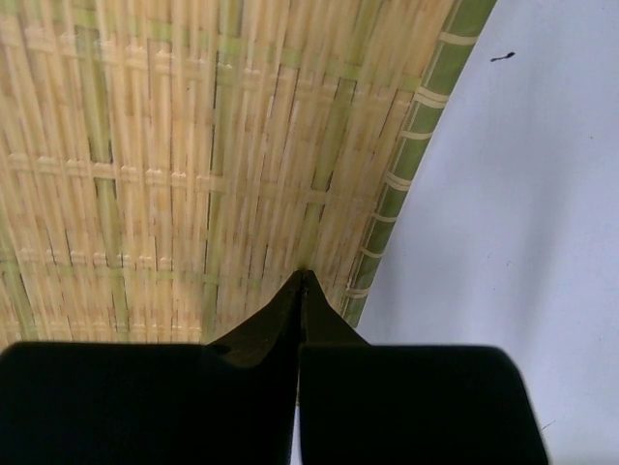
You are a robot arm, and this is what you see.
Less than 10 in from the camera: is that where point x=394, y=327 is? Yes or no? Yes
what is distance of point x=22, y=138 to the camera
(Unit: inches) 4.4 in
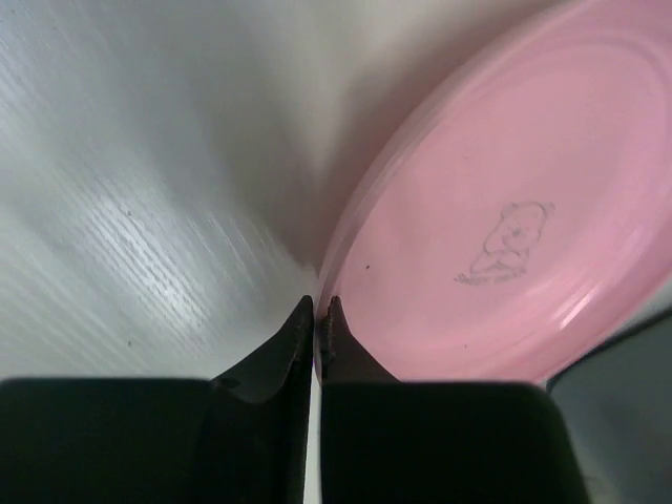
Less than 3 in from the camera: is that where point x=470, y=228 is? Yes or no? No
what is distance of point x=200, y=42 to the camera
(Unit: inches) 3.9 in
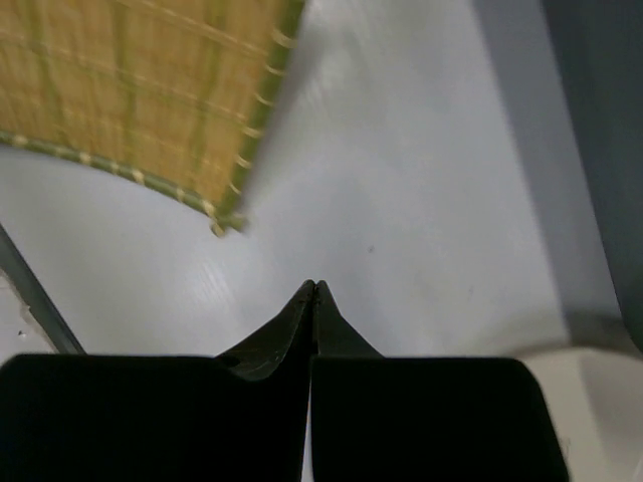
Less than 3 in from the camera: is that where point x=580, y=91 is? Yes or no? No
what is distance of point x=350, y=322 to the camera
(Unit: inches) 10.0 in
